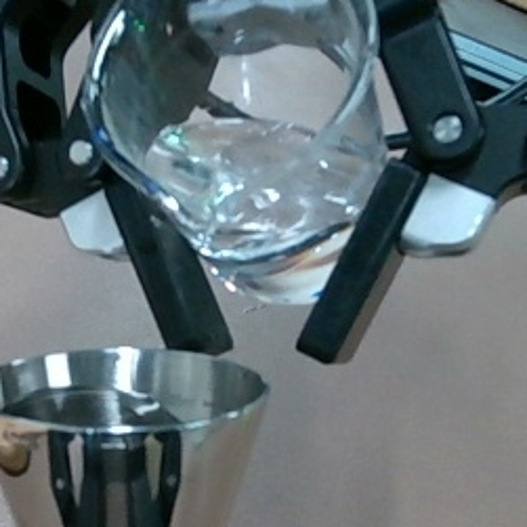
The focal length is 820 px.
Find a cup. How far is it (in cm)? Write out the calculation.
Location: (227, 91)
Endpoints: (101, 26), (381, 166)
Size in pixels = √((381 − 101)² + (166 − 26)²) = 313 px
Real size ≈ 6.2 cm
Distance from the camera = focal length × real size ÷ size in pixels = 820 × 6.2 ÷ 313 = 16.2 cm
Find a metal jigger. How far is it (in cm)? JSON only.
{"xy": [116, 446], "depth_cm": 11.3}
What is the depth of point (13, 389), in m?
0.137
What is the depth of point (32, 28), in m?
0.197
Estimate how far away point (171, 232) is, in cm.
18.5
